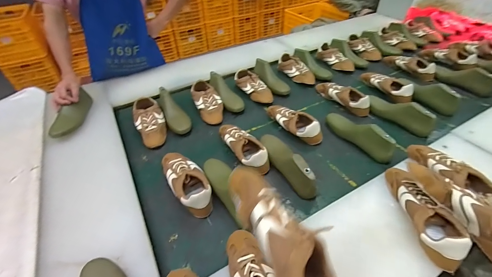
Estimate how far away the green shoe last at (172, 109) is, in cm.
99.2
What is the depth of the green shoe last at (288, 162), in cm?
76.1
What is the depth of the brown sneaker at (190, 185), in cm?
73.2
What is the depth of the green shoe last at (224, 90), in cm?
107.7
